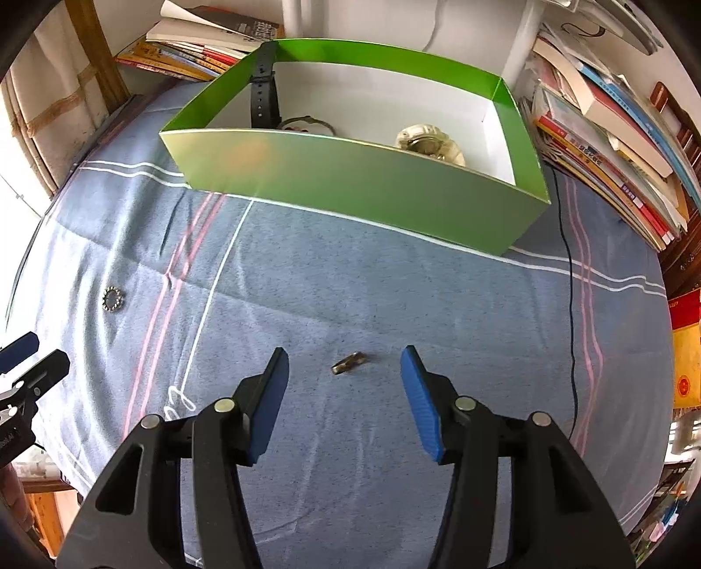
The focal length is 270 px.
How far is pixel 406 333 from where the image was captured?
0.168 metres

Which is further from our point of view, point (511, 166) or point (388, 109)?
point (388, 109)

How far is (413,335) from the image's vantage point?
0.167 meters

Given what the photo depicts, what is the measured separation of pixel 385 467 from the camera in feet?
0.444

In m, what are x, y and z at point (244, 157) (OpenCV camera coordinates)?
(-0.069, -0.086, 0.159)

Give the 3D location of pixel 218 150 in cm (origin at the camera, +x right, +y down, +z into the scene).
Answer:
(-8.9, -9.3, 15.5)

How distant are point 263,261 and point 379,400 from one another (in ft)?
0.397

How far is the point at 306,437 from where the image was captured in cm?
14.2

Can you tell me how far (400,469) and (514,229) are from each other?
0.173m

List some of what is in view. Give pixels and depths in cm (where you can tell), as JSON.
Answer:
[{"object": "green box", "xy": [350, 184], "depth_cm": 16.5}, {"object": "small dark metal ring", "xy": [348, 364]}, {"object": "thin bracelet", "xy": [304, 122]}, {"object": "black watch strap", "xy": [262, 88], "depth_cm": 17.5}, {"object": "black cable", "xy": [571, 280]}]

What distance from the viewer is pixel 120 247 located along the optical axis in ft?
0.606

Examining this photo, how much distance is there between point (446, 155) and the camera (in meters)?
0.200

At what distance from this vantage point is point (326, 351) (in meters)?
0.162

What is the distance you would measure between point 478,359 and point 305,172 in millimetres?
169

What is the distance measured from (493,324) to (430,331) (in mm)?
50

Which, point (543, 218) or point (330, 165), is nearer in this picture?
point (330, 165)

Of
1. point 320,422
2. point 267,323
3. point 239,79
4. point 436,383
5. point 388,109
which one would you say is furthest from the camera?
point 388,109

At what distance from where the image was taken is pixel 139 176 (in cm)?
21.6
